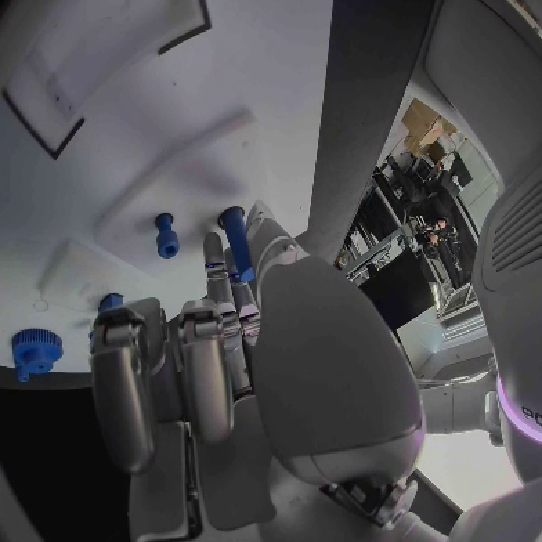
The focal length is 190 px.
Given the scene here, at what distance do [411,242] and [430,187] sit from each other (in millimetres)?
1665

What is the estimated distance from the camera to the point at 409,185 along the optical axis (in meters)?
1.919

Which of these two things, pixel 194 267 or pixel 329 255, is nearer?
pixel 194 267

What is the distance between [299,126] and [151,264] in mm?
140

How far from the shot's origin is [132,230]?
100mm

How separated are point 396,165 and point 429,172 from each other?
0.624 metres

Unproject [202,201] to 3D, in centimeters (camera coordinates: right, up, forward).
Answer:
(-4.7, 3.8, 11.9)

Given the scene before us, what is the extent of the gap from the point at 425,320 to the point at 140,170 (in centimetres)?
365.6

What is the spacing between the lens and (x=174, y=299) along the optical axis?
20.1 centimetres

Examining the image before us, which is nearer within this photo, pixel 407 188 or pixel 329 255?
pixel 329 255

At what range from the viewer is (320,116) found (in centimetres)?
11.6

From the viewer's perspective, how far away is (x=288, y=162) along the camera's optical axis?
0.136m

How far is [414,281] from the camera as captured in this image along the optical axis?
1.013 meters

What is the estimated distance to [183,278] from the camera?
177 mm

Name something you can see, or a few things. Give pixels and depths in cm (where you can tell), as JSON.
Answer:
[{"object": "small blue cylindrical peg", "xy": [235, 244], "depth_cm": 12.9}, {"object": "small blue toothed wheel", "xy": [35, 351]}]

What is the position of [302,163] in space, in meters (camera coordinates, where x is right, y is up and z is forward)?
(0.025, 0.073, 0.146)

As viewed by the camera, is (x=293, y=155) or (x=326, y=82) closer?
(x=326, y=82)

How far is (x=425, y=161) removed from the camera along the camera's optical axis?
75.28 inches
